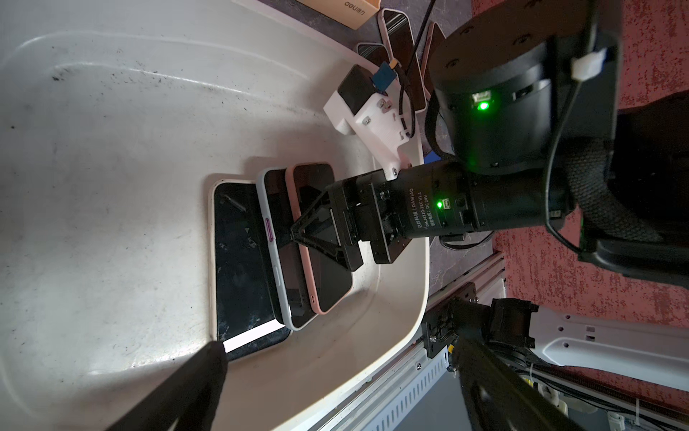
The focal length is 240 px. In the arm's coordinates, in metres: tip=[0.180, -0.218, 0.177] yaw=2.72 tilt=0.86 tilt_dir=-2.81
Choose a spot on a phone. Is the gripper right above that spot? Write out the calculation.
Phone: at (307, 178)
Spot straight below the gripper: (229, 285)
Error right in the picture ≈ 0.065 m
Error up in the picture ≈ 0.094 m
Picture right, in the arm's axes = (cos(yaw), sin(yaw)) = (cos(2.72), sin(2.72)) = (-0.912, 0.409)
Picture up, in the arm's axes = (-sin(yaw), cos(yaw)) = (-0.409, -0.912)
Move = error right × picture right + error up × picture up = 0.065 × (-0.912, 0.409) + 0.094 × (-0.409, -0.912) = (-0.098, -0.059) m
Target = tip + move = (0.180, -0.218) + (-0.098, -0.059) = (0.082, -0.277) m
Distance to move = √((-0.098)² + (-0.059)²) = 0.114 m
Lined up (within 0.02 m)? 0.114 ≥ 0.02, so no
